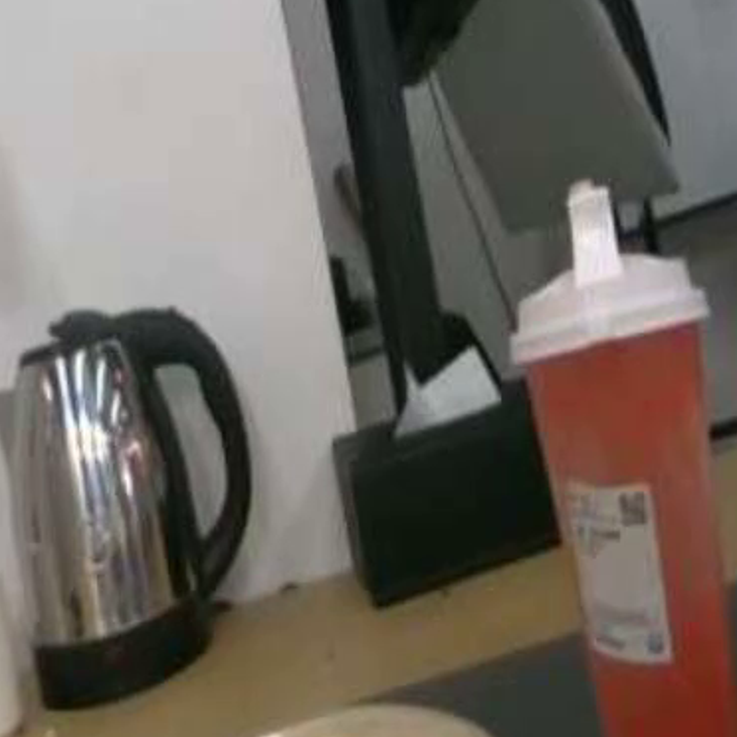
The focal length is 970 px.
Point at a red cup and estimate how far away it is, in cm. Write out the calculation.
Pixel: (611, 333)
Endpoints: (562, 527), (716, 514)
Size in pixels = sqrt((716 - 562)^2 + (527 - 514)^2) = 155 px
Real size ≈ 6.4 cm
Depth = focal length * real size / size in pixels = 970 * 6.4 / 155 = 40.1 cm
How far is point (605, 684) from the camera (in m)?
0.434
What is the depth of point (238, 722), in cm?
68.5
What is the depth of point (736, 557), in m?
0.691
